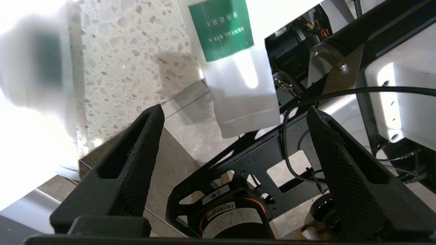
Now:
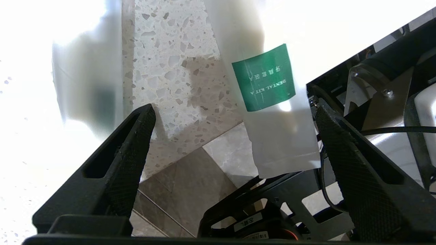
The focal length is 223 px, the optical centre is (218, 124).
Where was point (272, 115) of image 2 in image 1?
[232, 66]
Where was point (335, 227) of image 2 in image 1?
[298, 196]
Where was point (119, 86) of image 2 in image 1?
[64, 31]
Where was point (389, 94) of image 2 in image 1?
[343, 67]
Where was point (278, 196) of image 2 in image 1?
[244, 168]
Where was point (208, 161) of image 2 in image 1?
[178, 149]
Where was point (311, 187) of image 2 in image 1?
[275, 157]
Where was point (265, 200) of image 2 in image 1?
[231, 172]
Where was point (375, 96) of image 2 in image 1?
[332, 71]
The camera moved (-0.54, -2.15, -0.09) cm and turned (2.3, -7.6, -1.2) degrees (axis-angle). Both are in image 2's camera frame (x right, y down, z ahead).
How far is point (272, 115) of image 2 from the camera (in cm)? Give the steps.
Same point in image 1: (232, 66)
Lens distortion: small
Without the rotation = (232, 66) rotated by (-2.3, 7.6, 1.2) degrees = (263, 75)
Parallax in y = 75 - 115 = -40 px
Pixels from centre = 75 - 124 = -49 px
Depth = (focal length × move down - pixels from centre × move ahead) / parallax = (223 × (-2.15) - (-49) × (-0.09)) / (-40) = (-479.45 - 4.41) / (-40) = -483.86 / (-40) = 12.1 cm
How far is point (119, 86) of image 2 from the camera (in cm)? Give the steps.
Same point in image 1: (64, 31)
Lens distortion: small
Without the rotation = (64, 31) rotated by (-2.3, 7.6, 1.2) degrees = (108, 45)
Parallax in y = 45 - 86 = -41 px
Pixels from centre = 45 - 124 = -79 px
Depth = (focal length × move down - pixels from centre × move ahead) / parallax = (223 × (-2.15) - (-79) × (-0.09)) / (-41) = (-479.45 - 7.11) / (-41) = -486.56 / (-41) = 11.9 cm
